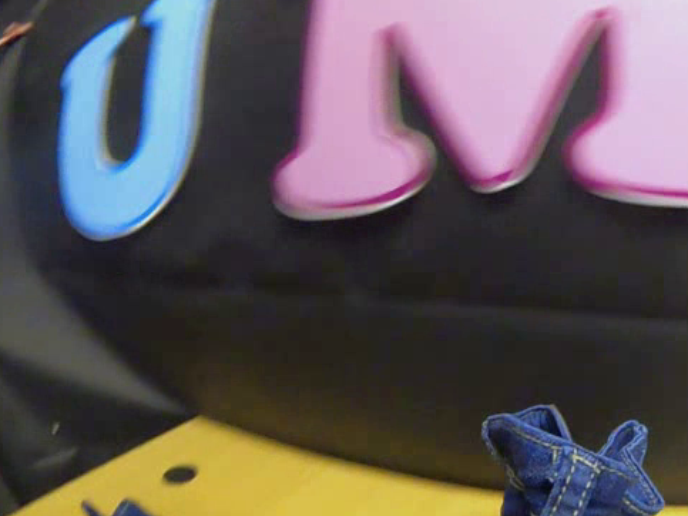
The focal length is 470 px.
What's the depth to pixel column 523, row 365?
I'd estimate 32.0 centimetres.
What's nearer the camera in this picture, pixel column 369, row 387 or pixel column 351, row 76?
Pixel column 351, row 76 is closer to the camera.
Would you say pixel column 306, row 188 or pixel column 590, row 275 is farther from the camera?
Probably pixel column 306, row 188.
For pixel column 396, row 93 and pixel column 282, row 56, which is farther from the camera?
That's pixel column 282, row 56.
